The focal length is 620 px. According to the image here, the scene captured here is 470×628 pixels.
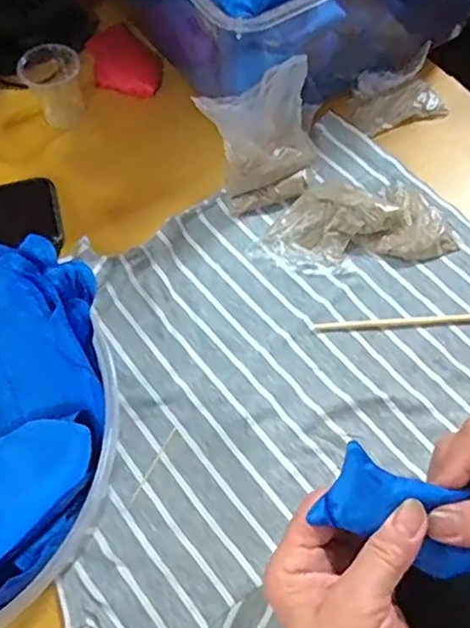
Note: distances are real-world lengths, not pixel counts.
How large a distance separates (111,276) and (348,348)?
0.602 feet

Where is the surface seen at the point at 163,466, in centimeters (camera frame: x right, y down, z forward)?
(-4.6, 9.9, 40.7)

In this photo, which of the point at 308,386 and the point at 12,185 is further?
the point at 12,185

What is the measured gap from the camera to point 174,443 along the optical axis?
413 millimetres

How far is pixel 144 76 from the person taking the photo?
1.890ft

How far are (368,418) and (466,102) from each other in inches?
12.49

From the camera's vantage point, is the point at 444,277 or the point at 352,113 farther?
the point at 352,113

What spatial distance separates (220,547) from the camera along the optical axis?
383mm

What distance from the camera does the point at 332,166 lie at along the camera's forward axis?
52.4cm

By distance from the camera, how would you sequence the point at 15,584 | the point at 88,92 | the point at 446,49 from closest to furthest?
the point at 15,584
the point at 88,92
the point at 446,49

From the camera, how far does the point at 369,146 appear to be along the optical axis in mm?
529

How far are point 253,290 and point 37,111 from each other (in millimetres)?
268

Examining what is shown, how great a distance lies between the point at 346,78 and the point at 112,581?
17.07 inches

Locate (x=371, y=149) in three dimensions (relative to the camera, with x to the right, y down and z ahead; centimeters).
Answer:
(11.7, -14.0, 52.8)

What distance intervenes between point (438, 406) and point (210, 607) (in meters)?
0.195

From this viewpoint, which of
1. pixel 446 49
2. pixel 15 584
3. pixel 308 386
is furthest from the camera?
pixel 446 49

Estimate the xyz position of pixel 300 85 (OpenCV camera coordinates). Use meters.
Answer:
(0.047, -0.162, 0.441)

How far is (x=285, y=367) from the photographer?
1.435ft

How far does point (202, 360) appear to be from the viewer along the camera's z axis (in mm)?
440

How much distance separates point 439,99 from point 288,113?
0.573 ft

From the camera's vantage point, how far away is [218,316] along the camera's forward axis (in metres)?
0.458

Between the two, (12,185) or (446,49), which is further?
(446,49)

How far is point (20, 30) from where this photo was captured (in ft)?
1.848
